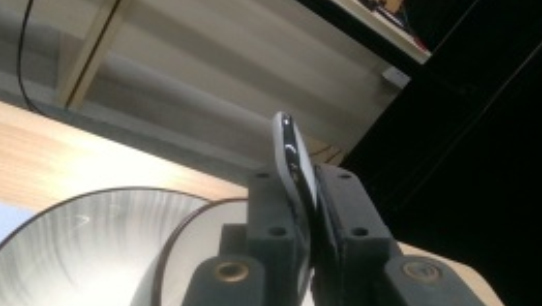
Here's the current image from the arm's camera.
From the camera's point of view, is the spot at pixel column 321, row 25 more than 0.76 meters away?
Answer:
Yes.
